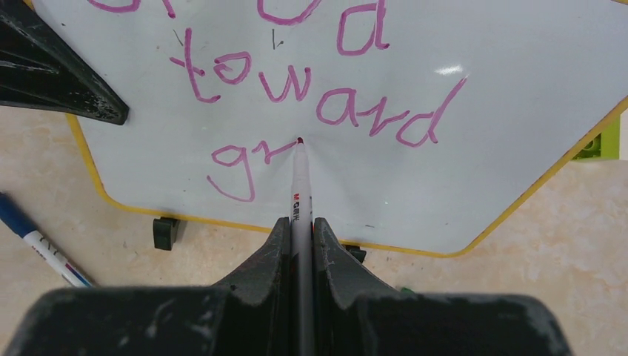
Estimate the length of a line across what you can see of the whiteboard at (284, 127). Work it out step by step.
Real size ≈ 29.4 cm
Opposite edges: (80, 127), (591, 127)
Apparent size = 591 - 80 = 511 px
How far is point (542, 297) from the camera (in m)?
0.314
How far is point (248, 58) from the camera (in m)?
0.155
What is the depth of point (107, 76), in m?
0.164
